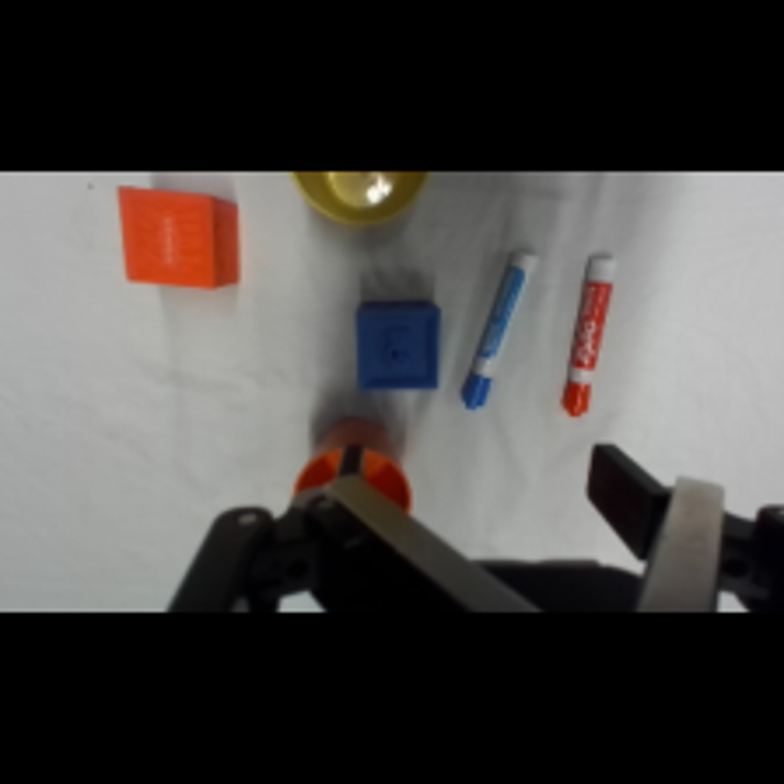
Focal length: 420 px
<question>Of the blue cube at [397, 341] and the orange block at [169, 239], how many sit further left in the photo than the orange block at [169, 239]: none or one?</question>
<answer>None</answer>
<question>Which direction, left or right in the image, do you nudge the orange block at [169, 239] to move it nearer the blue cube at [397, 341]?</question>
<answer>Right</answer>
